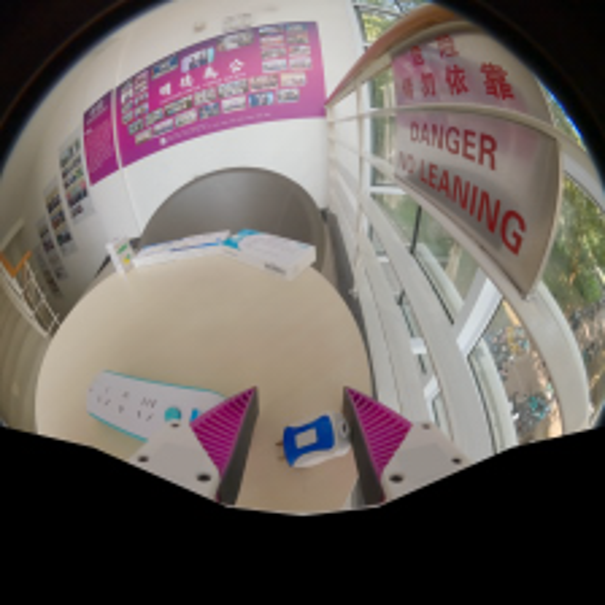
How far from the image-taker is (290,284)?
1.055 feet

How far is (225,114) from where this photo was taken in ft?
4.882

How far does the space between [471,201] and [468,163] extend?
47 mm

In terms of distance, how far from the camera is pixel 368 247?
0.855 metres

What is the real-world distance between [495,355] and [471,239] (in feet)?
5.476

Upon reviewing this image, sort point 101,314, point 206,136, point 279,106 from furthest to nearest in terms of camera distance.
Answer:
point 206,136 → point 279,106 → point 101,314

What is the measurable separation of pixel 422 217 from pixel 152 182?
9.468 feet

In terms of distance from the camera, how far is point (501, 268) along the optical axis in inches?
6.64

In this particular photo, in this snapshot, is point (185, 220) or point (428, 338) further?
point (185, 220)

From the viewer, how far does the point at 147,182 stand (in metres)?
1.871

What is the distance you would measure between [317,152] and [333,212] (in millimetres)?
588

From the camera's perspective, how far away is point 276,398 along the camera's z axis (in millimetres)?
202

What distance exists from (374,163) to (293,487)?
0.679 m

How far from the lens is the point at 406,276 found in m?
0.443

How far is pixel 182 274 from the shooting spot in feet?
1.208

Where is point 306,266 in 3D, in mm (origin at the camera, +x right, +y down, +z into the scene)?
(5, -53, 347)

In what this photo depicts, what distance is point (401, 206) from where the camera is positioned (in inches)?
91.01

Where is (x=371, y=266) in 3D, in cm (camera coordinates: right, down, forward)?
(23.5, -12.2, 78.3)

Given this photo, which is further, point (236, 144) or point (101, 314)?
point (236, 144)

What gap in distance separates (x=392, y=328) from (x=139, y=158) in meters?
2.734

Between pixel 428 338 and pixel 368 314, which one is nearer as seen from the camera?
pixel 428 338

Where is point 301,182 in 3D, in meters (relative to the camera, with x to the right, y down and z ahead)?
(-0.016, -1.097, 1.981)

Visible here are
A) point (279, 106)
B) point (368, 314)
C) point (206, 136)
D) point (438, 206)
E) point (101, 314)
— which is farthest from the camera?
point (206, 136)
